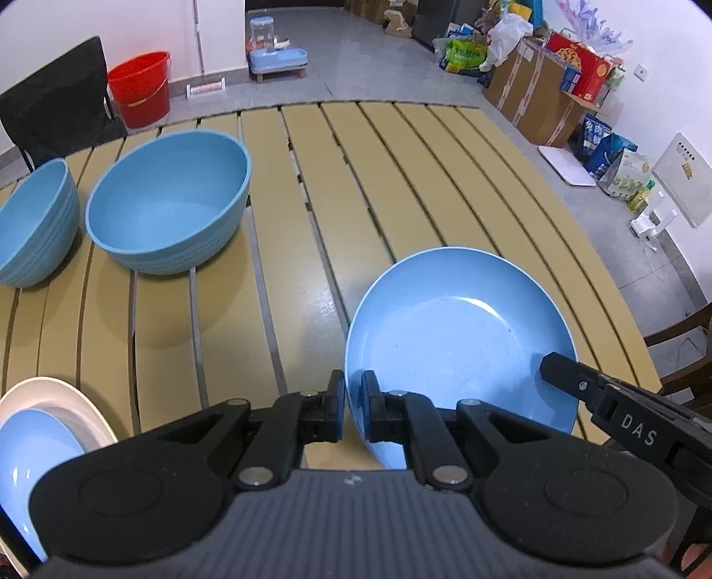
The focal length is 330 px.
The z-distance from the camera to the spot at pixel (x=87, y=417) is 17.8 centimetres.
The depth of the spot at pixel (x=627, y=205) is 135.6 centimetres.
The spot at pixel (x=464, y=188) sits 36.2 centimetres from the camera.
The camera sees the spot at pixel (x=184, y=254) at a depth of 20.8 centimetres.
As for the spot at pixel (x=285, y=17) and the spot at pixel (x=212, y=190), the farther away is the spot at pixel (x=285, y=17).
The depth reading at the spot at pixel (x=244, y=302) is 25.4 centimetres.
